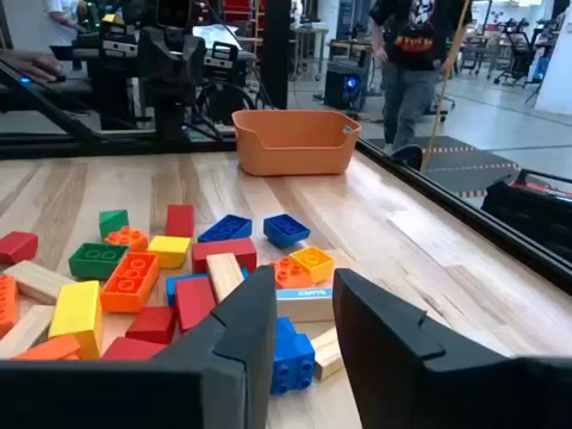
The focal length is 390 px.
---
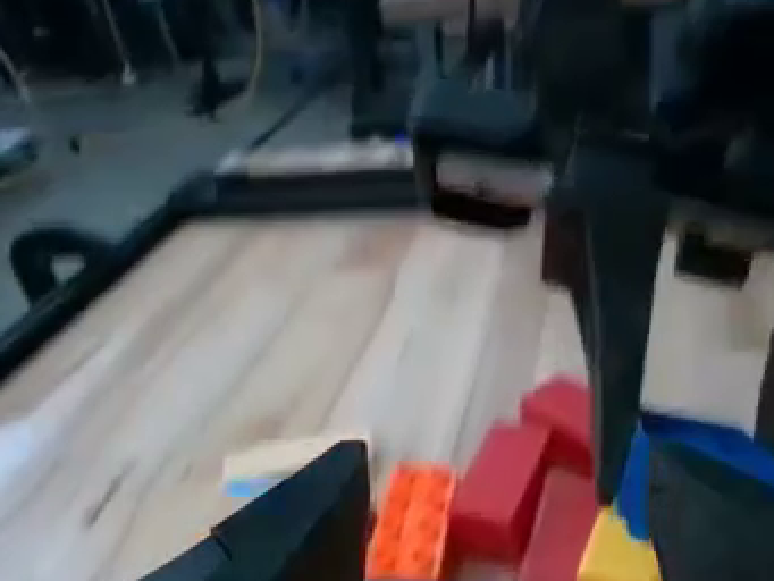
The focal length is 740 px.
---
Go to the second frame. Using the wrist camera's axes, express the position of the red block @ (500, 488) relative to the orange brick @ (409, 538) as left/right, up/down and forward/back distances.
right by 1.5 in, then up by 0.8 in, then forward by 0.2 in

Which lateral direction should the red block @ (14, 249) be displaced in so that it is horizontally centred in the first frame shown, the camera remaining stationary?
right

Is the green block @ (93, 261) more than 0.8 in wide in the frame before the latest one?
yes

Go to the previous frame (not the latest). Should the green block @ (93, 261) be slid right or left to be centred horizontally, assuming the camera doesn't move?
right

